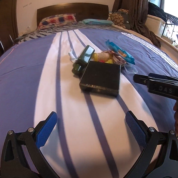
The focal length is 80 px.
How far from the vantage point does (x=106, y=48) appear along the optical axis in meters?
0.306

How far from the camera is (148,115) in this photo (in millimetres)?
118

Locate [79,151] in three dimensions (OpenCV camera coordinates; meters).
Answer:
(-0.013, 0.082, 0.088)

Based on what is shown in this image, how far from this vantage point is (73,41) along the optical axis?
0.368 meters

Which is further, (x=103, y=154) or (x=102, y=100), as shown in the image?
(x=102, y=100)

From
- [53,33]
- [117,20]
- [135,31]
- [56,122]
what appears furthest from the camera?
[117,20]

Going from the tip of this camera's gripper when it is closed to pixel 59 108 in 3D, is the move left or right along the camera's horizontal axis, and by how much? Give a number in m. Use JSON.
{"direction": "left", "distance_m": 0.052}

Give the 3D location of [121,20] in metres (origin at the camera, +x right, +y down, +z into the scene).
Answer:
(0.579, -1.231, 1.068)

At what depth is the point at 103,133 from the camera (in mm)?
104

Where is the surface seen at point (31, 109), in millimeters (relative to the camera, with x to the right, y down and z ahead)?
(-105, 37, 126)

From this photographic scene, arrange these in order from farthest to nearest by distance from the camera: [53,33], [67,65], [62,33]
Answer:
[53,33] > [62,33] > [67,65]

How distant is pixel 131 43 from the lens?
44.1 centimetres

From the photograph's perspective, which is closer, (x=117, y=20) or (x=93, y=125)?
(x=93, y=125)

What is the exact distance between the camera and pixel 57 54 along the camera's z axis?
0.267 meters

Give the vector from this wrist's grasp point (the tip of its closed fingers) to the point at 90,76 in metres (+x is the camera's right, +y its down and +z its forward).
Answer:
(-0.002, -0.057, 0.023)

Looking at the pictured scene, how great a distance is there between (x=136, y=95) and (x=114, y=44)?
13.5 centimetres

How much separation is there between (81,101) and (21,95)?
13.9cm

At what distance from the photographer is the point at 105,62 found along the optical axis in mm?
203

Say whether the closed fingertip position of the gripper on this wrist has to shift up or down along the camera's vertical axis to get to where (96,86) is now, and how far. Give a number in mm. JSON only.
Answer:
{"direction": "up", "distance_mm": 39}

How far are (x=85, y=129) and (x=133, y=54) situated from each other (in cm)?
31.8

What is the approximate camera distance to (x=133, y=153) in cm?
8.1

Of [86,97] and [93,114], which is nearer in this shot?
[93,114]

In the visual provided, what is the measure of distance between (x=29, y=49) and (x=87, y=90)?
432 mm

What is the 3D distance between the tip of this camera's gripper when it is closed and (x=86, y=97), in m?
0.026

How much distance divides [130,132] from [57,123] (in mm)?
110

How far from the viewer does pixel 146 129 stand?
6.2 cm

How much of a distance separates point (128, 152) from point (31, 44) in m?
0.673
